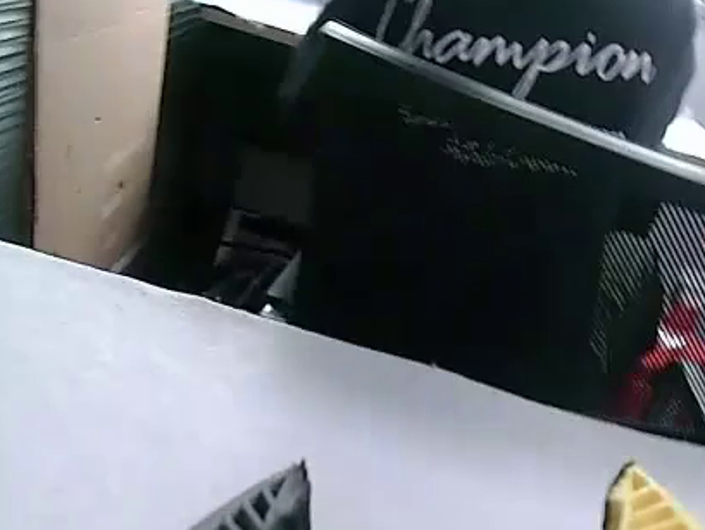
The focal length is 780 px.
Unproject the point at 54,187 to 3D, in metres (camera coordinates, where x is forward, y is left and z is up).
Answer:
(1.118, 0.419, 0.108)

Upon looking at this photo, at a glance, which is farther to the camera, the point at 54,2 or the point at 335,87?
the point at 54,2

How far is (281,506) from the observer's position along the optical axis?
0.368ft

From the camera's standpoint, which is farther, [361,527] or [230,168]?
[230,168]

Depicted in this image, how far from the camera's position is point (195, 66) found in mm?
1719

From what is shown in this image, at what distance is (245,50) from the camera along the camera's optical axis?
1.921 m

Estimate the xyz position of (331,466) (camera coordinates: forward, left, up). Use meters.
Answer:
(0.424, 0.012, -0.112)

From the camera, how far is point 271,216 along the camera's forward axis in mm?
2210

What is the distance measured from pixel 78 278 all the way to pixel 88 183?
76.6cm

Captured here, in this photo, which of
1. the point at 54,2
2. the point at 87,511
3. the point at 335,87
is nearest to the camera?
the point at 87,511

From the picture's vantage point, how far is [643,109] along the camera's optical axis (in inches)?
33.00

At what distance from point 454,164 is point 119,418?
274 mm

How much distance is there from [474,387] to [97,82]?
2.880 ft

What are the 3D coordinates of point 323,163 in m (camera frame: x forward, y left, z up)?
(0.594, 0.022, 0.077)

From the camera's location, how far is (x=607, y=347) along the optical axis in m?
0.608

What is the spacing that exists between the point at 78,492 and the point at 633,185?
363 millimetres

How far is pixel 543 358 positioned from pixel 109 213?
37.48 inches

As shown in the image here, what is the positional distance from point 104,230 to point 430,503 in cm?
106.6

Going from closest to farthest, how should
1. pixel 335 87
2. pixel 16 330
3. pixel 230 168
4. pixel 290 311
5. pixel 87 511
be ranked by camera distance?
pixel 87 511
pixel 16 330
pixel 335 87
pixel 290 311
pixel 230 168

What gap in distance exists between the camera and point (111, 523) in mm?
351

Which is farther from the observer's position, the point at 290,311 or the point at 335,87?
the point at 290,311

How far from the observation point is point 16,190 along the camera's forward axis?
1049 millimetres

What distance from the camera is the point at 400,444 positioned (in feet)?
1.497
